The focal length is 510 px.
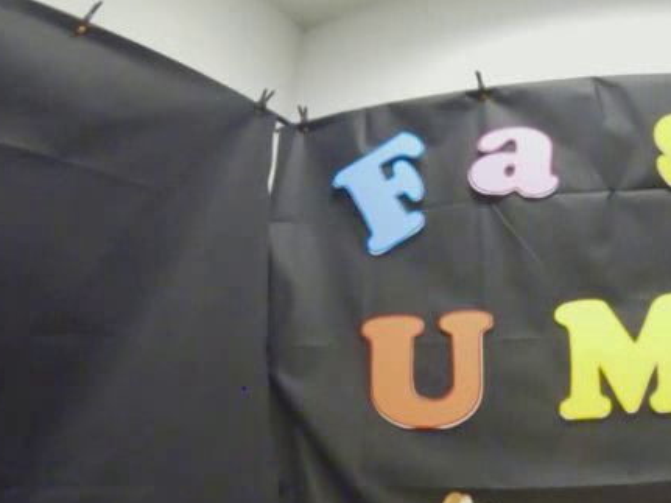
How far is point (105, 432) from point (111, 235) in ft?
1.233

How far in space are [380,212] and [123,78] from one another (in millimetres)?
602

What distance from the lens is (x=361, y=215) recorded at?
3.058ft

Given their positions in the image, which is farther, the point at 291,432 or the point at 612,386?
the point at 291,432

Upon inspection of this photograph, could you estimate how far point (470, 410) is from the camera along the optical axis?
0.759 m

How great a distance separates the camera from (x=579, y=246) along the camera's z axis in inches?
28.71

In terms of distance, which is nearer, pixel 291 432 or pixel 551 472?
pixel 551 472

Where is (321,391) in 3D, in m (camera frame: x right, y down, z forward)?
(-0.031, 0.284, 0.886)

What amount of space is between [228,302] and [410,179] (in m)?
0.419

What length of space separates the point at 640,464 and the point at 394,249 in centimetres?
57.8

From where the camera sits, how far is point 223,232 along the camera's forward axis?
96.3cm

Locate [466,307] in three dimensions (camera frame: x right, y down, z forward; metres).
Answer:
(0.210, 0.102, 0.799)

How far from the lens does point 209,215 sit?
0.951m

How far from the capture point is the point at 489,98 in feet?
2.849

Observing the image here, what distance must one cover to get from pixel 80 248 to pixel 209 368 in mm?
347

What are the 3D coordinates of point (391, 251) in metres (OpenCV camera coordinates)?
(0.096, 0.000, 0.884)

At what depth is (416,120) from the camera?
0.923 meters

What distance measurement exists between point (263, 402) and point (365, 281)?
1.115ft

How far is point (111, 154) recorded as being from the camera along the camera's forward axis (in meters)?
0.866

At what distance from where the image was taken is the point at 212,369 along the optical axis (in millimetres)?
913
